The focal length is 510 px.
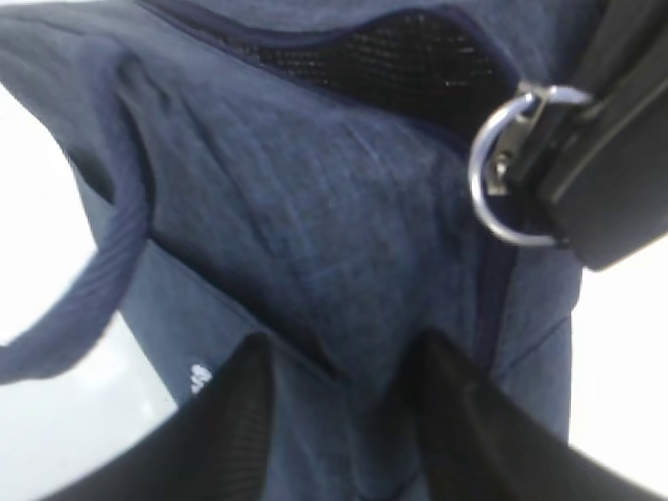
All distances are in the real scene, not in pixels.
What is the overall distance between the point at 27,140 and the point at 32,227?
0.115 m

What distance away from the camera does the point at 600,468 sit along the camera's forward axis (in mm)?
69

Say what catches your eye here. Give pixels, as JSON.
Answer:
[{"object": "small white logo", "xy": [198, 378]}, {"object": "loop handle", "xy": [93, 304]}]

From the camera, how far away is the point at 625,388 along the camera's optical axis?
263 mm

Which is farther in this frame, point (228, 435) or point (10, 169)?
point (10, 169)

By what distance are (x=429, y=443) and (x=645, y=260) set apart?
0.884 feet

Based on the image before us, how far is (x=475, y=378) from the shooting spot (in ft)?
0.309

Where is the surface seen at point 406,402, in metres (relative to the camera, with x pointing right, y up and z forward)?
(0.016, -0.037, 0.113)

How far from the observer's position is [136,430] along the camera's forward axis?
274 mm

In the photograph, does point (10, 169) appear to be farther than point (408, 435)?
Yes

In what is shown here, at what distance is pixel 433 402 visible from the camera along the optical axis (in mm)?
99

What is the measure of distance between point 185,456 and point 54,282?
1.062 ft

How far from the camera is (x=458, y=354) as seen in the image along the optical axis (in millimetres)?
105

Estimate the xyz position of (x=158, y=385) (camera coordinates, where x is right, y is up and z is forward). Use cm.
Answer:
(-9.9, -8.6, 29.2)

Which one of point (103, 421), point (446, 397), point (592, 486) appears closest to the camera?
point (592, 486)

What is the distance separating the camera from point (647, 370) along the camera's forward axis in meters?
0.268

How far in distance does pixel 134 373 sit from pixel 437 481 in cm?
24.2

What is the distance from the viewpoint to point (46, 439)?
27.5cm
